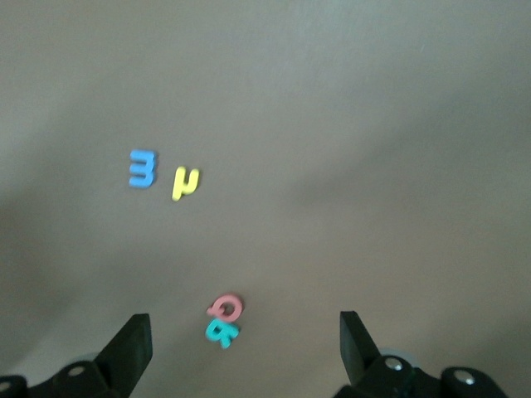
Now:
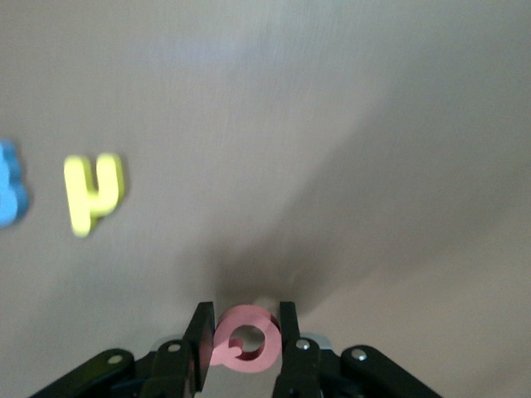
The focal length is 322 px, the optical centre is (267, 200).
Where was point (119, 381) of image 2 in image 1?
on the gripper
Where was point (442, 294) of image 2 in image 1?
[329, 270]
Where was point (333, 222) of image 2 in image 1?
[286, 223]
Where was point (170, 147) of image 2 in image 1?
[223, 172]
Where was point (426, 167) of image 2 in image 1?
[335, 209]
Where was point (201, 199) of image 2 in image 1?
[230, 198]
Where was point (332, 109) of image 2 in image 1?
[298, 173]
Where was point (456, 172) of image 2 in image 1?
[348, 215]
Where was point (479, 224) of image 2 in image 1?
[354, 241]
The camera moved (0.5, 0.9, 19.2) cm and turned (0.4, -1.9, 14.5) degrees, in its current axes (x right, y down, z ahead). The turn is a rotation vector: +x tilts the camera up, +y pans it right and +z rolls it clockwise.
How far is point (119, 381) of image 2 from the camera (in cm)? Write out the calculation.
Same point in image 1: it moves with the camera, so can't triangulate
Depth by eye ≈ 10.3 cm
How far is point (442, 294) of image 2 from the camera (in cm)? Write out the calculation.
Same point in image 1: (329, 270)
Lens distortion: small
Corrected for the turn = (329, 270) rotated by (-0.4, 1.9, -14.5) degrees = (356, 254)
Disparity in x = 356 - 442 = -86 px
Pixels from centre = 356 - 267 = 89 px
Depth = (focal length × move right - pixels from centre × move ahead) / disparity = (322 × 0.5 - 89 × 19.2) / (-86) = (161 - 1708.8) / (-86) = -1547.8 / (-86) = 18.0 cm
